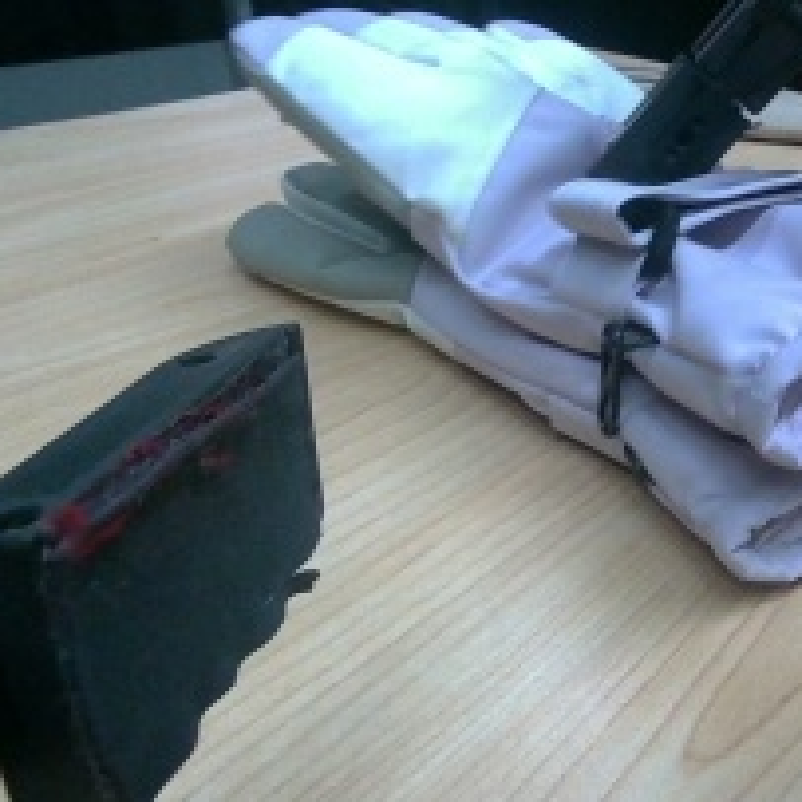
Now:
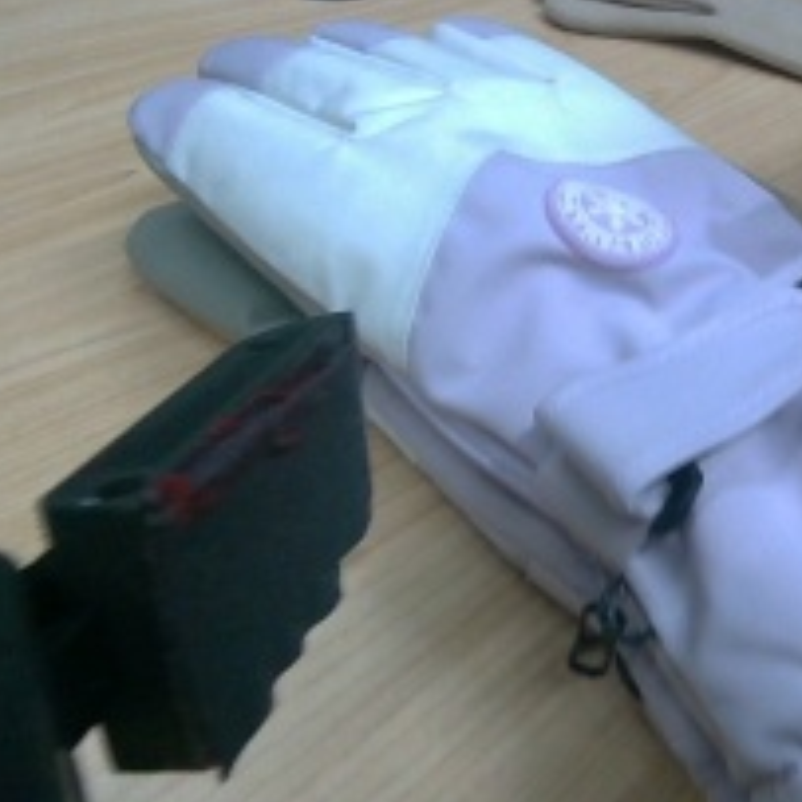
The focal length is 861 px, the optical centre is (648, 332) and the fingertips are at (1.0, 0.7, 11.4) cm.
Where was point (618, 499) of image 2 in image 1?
[609, 229]
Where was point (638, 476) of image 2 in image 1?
[625, 207]
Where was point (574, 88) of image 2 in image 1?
[597, 72]
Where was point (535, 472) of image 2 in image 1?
[549, 280]
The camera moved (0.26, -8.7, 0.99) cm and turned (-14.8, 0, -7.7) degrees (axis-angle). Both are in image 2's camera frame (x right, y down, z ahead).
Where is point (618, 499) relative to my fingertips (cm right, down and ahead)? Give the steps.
Same point in image 1: (609, 229)
Lens distortion: small
With the camera's turn undone = (609, 229) rotated by (14.8, 0, 7.7) degrees = (637, -13)
Disparity in y = -13 - 499 = -512 px
Pixels from centre = -13 - 332 = -345 px
Depth = (focal length * move down - pixels from centre * move ahead) / disparity = (861 * (-8.7) - (-345) * 0.99) / (-512) = (-7490.7 - (-341.55)) / (-512) = -7149.15 / (-512) = 14.0 cm
Right of the camera = (x - centre x) * depth / focal length = (618 - 648) * 14.0 / 861 = -0.5 cm
Down from the camera = (y - centre y) * depth / focal length = (499 - 332) * 14.0 / 861 = 2.7 cm
From the fingertips = (right, down, depth) - fingertips = (-0.5, 2.7, 14.0) - (1.0, 0.7, 11.4) = (-1.5, 2.0, 2.6) cm
Between the fingers? no
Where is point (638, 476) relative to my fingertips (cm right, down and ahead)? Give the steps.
Same point in image 1: (625, 207)
Lens distortion: small
With the camera's turn undone = (625, 207) rotated by (14.8, 0, 7.7) degrees = (657, -36)
Disparity in y = -36 - 476 = -512 px
Pixels from centre = -36 - 332 = -368 px
Depth = (focal length * move down - pixels from centre * move ahead) / disparity = (861 * (-8.7) - (-368) * 0.99) / (-512) = (-7490.7 - (-364.32)) / (-512) = -7126.38 / (-512) = 13.9 cm
Right of the camera = (x - centre x) * depth / focal length = (638 - 648) * 13.9 / 861 = -0.2 cm
Down from the camera = (y - centre y) * depth / focal length = (476 - 332) * 13.9 / 861 = 2.3 cm
From the fingertips = (right, down, depth) - fingertips = (-0.2, 2.3, 13.9) - (1.0, 0.7, 11.4) = (-1.2, 1.6, 2.5) cm
Between the fingers? no
